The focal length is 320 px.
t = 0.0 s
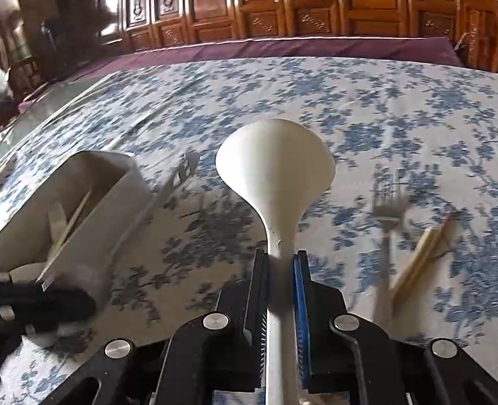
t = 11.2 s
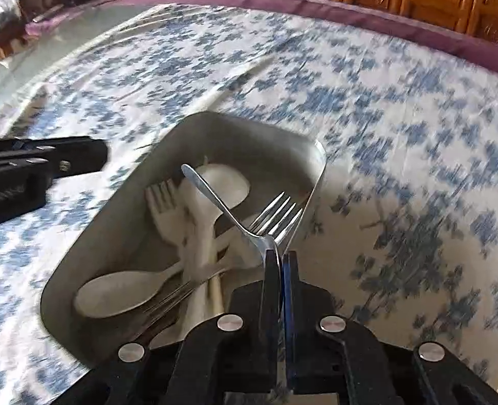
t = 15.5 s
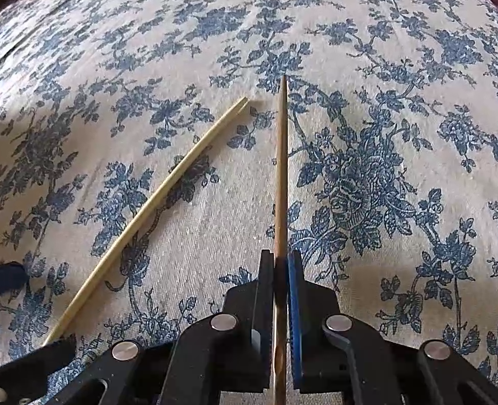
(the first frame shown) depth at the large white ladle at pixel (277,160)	131 millimetres
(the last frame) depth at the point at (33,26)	362 millimetres
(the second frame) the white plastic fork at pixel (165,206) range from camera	237 millimetres
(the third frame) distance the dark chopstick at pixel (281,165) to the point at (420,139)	93 millimetres
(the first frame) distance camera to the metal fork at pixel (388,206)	262 millimetres
